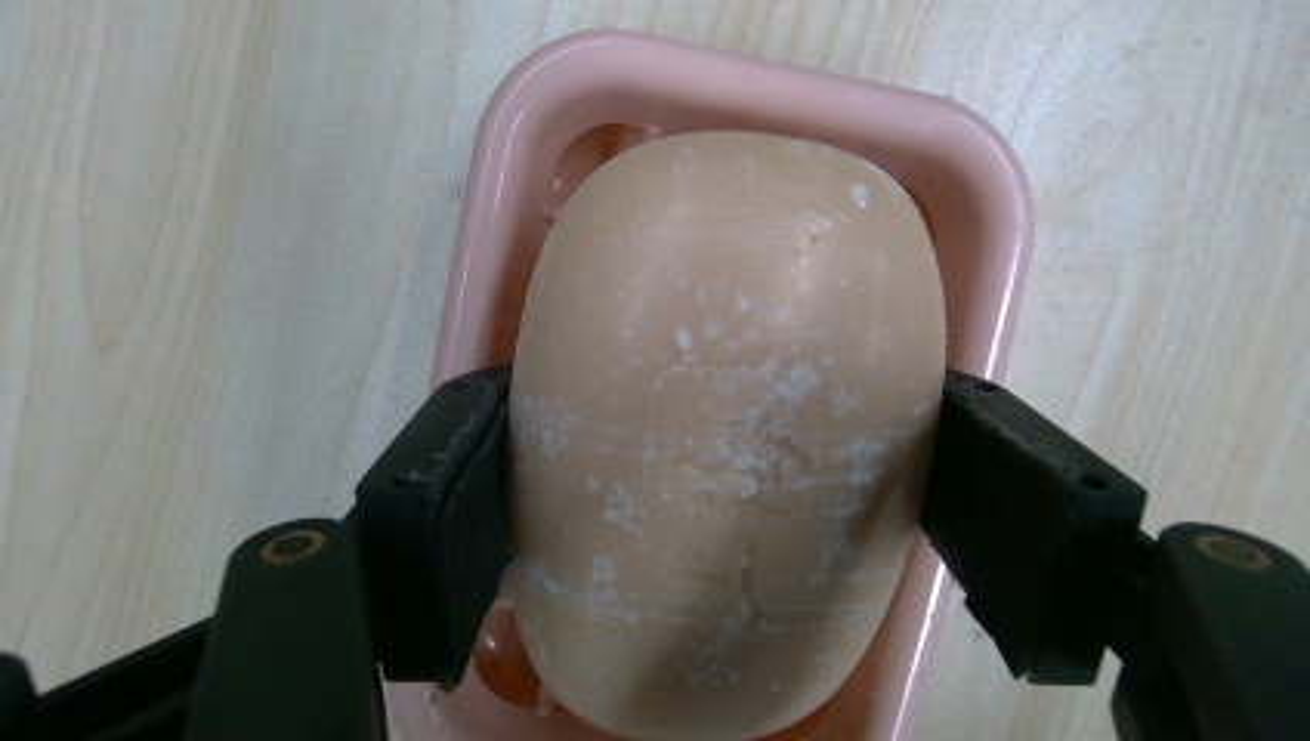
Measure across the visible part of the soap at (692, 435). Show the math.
Physical size ~ 5.1 cm
Edge pixels: (510, 432), (930, 439)
Size in pixels = sqrt((930 - 510)**2 + (439 - 432)**2) = 420 px
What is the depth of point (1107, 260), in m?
0.132
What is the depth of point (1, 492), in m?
0.135
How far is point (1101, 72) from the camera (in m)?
0.128
